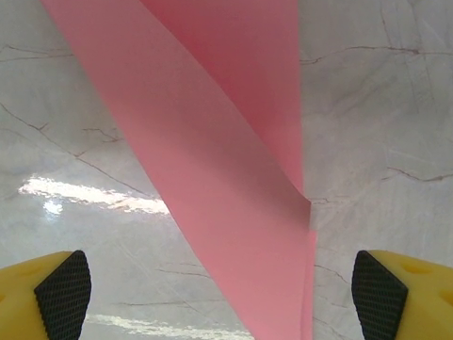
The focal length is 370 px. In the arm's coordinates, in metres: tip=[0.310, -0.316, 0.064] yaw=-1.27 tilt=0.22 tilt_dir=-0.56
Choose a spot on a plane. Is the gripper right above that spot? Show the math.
Plane: at (203, 129)
Where the gripper would land: (198, 191)
Offset right in the image ≈ 0.002 m
Offset up in the image ≈ 0.024 m
Image right, in the arm's axes = (cos(yaw), sin(yaw)) = (cos(-1.27), sin(-1.27)) = (0.296, -0.955)
Image up, in the arm's axes = (-sin(yaw), cos(yaw)) = (0.955, 0.296)
Move = offset right * image right + offset up * image up = 0.002 * (0.296, -0.955) + 0.024 * (0.955, 0.296) = (0.024, 0.005) m
Target = tip + move = (0.310, -0.316) + (0.024, 0.005) = (0.334, -0.311) m
Distance to move = sqrt(0.024^2 + 0.005^2) = 0.025 m
Lined up (within 0.02 m)? 0.025 >= 0.02, so no
